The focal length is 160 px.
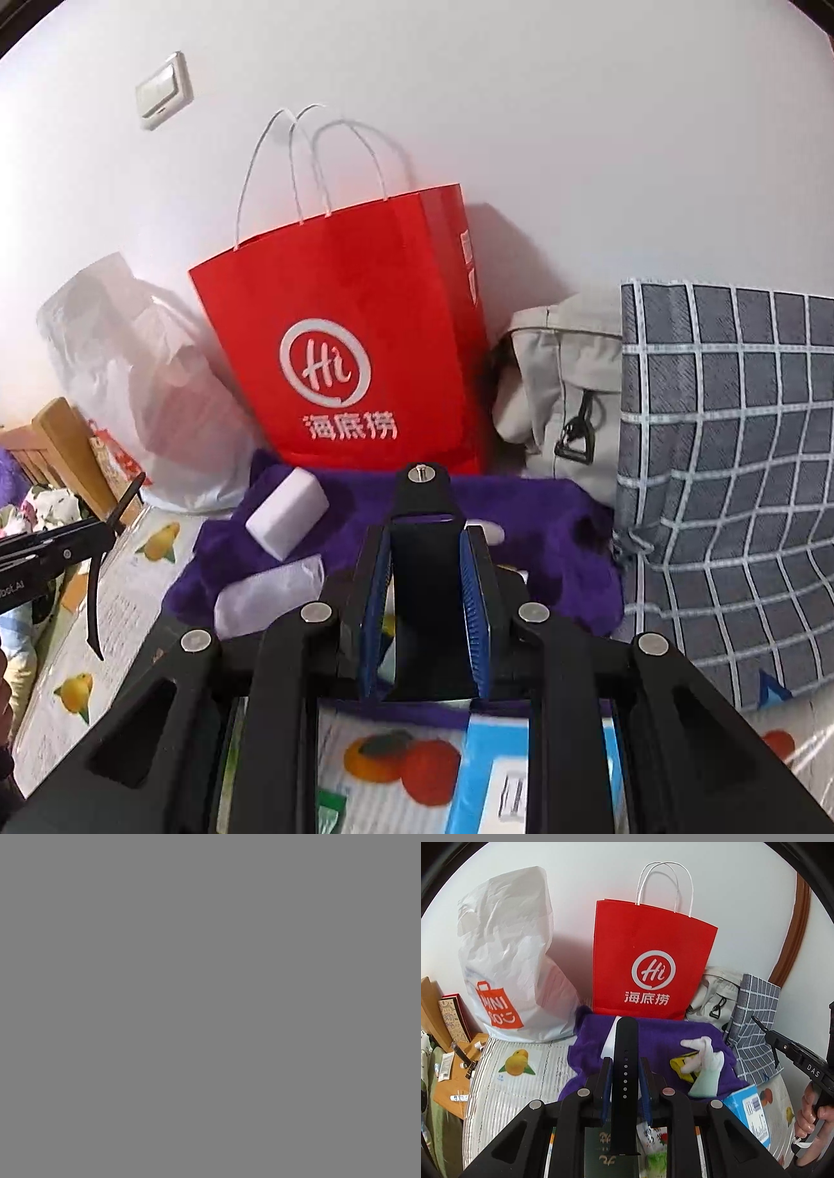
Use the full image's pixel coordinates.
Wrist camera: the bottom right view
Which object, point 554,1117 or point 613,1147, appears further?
point 613,1147

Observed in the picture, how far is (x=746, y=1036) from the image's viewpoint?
353 mm

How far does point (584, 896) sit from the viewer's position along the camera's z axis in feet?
0.850

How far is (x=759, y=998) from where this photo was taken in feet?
1.014

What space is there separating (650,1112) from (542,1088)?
0.837 ft

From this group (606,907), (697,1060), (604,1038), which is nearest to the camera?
(606,907)

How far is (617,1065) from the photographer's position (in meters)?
0.117

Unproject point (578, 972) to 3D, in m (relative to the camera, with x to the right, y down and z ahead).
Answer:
(-0.121, -0.129, 0.388)

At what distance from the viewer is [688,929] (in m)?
0.229

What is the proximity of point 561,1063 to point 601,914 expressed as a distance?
10.99 inches

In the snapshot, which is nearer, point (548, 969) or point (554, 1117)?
point (554, 1117)

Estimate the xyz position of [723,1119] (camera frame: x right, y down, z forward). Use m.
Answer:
(0.043, 0.043, 0.050)

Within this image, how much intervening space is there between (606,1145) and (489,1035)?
1.220ft

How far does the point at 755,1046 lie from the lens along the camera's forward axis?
15.49 inches

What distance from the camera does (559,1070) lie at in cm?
28.0

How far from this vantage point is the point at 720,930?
0.335 metres

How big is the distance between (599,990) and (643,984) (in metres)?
0.090
